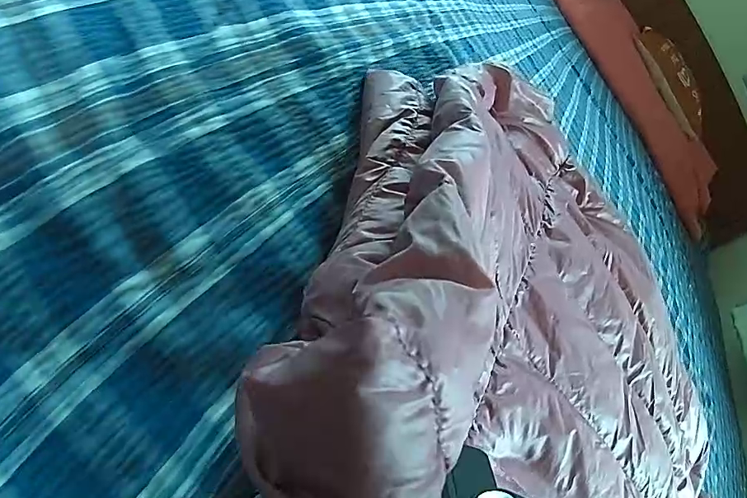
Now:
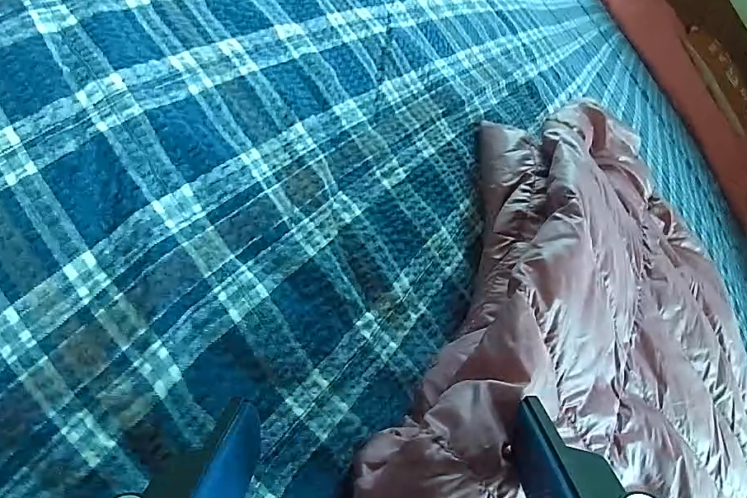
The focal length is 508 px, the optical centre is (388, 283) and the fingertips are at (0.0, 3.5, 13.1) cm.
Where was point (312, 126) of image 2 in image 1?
[110, 67]
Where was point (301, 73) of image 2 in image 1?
[114, 14]
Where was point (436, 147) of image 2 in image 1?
[276, 99]
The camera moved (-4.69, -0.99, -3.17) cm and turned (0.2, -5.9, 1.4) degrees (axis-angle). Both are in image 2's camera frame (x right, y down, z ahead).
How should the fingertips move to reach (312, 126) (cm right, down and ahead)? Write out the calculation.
In image 1: (110, 67)
Lens distortion: too large to triangulate
Estimated depth ≈ 16.7 cm
Right of the camera ≈ -2.6 cm
Down from the camera ≈ -5.4 cm
Offset = (right, down, depth) − fingertips = (-2.6, -5.4, 16.7) − (0.0, 3.5, 13.1) = (-2.6, -8.9, 3.6) cm
Between the fingers? no
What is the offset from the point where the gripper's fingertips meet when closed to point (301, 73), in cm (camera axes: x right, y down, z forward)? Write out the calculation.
In image 1: (114, 14)
Lens distortion: too large to triangulate
Estimated depth ≈ 17.2 cm
Right of the camera ≈ -3.2 cm
Down from the camera ≈ -7.6 cm
Offset = (right, down, depth) − fingertips = (-3.2, -7.6, 17.2) − (0.0, 3.5, 13.1) = (-3.2, -11.1, 4.1) cm
Between the fingers? no
